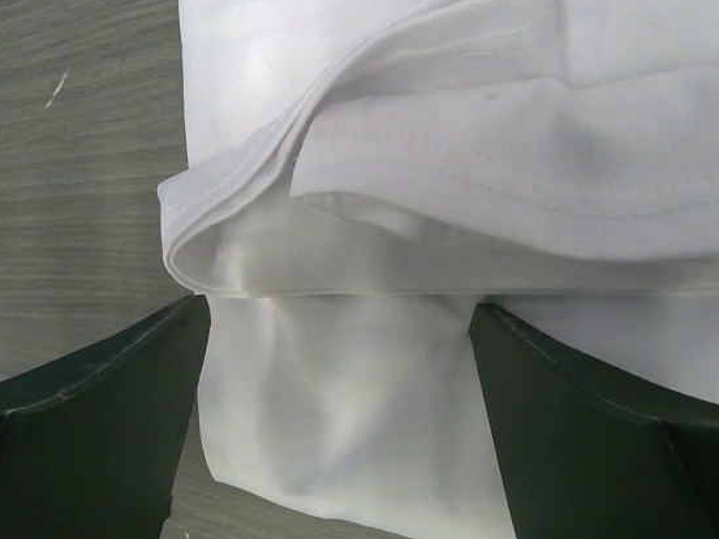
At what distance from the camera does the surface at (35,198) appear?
9.8 in

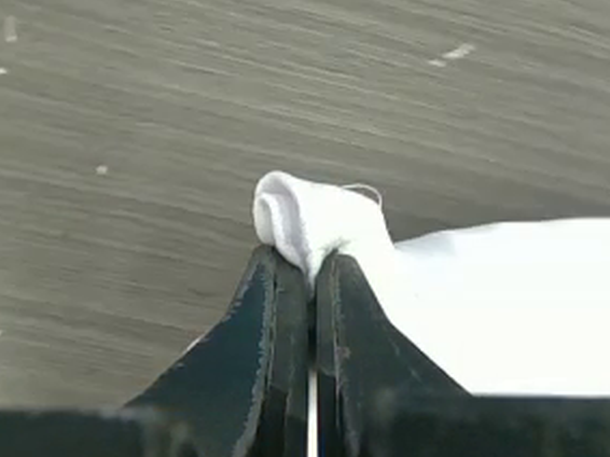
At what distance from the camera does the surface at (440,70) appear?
14.5 in

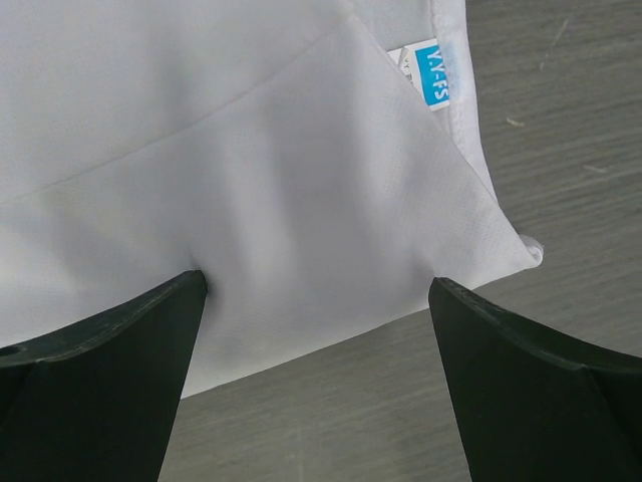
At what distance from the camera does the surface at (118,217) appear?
5.5 in

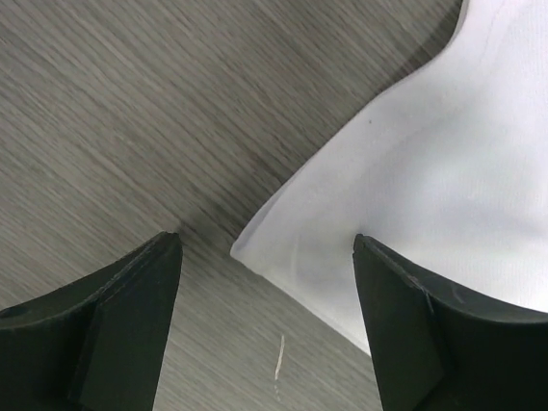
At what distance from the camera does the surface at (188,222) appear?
6.1 in

